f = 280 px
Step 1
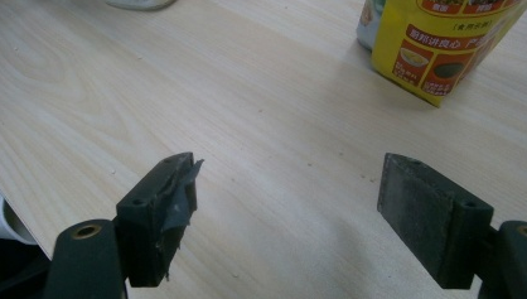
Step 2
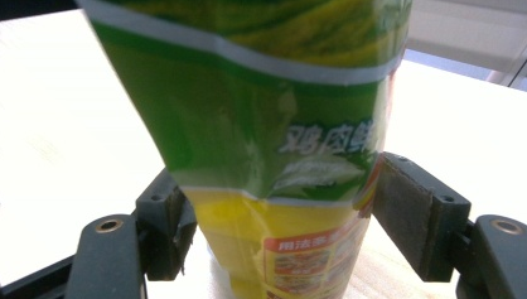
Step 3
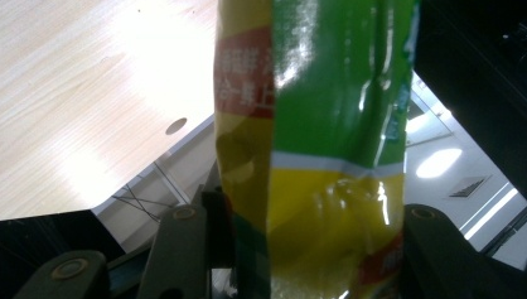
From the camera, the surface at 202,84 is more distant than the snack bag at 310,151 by forty-six centimetres.
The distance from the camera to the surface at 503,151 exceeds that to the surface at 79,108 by eighty-nine centimetres.
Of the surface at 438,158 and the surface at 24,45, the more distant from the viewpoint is the surface at 438,158.
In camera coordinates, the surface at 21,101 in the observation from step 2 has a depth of twenty-eight centimetres.
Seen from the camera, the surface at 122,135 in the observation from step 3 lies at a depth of forty-eight centimetres.
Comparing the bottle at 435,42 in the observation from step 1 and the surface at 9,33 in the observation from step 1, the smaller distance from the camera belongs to the bottle at 435,42 in the observation from step 1.
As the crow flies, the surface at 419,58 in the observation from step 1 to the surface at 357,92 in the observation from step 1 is four centimetres.
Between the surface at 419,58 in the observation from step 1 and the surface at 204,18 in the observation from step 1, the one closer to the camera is the surface at 419,58 in the observation from step 1.
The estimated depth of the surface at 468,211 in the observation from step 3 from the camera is two hundred sixty-two centimetres.
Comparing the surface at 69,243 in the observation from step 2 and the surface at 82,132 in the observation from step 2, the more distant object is the surface at 82,132 in the observation from step 2.
